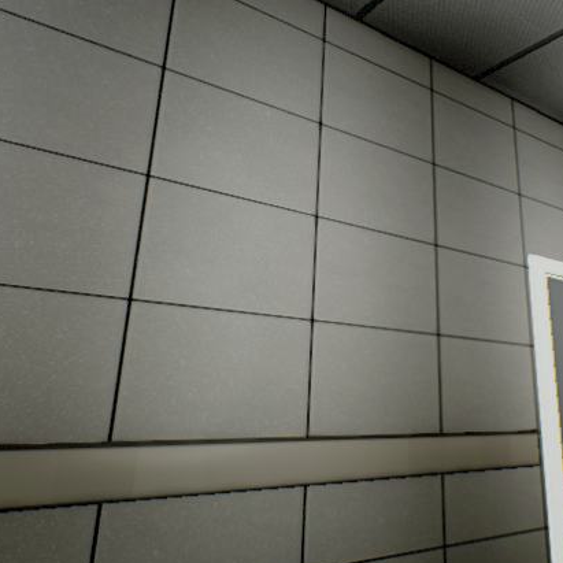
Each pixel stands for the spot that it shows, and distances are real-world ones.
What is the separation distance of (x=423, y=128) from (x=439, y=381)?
4.67 feet

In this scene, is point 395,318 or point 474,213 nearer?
point 395,318

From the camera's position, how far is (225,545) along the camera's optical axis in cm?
173

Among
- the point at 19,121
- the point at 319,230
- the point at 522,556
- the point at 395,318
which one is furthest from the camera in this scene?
the point at 522,556

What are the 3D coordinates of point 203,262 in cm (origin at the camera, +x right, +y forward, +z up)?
(-32, 176, 9)

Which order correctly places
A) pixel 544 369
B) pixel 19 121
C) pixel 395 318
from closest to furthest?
1. pixel 19 121
2. pixel 395 318
3. pixel 544 369

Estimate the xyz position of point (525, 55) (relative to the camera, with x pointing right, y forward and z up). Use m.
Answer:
(1.45, 2.58, 1.36)

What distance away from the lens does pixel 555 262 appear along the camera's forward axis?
3058 mm

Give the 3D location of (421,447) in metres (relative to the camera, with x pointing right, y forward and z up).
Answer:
(0.65, 2.22, -0.76)

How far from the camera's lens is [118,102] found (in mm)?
1620

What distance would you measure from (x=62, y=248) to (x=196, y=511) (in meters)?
1.06

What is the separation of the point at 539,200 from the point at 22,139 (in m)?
3.15

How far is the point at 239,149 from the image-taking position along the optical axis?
6.20 feet

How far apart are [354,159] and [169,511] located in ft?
5.72

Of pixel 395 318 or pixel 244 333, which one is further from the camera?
pixel 395 318

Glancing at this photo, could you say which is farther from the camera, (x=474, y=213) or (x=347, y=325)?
(x=474, y=213)

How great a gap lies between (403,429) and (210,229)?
1.34 meters

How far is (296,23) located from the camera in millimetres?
2125

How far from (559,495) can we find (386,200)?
1.98 metres

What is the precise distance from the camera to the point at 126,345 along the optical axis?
1.58 m

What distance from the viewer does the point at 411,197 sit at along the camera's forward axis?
2.44 m

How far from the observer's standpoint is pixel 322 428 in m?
2.00

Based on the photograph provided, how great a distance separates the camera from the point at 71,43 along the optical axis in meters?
1.54
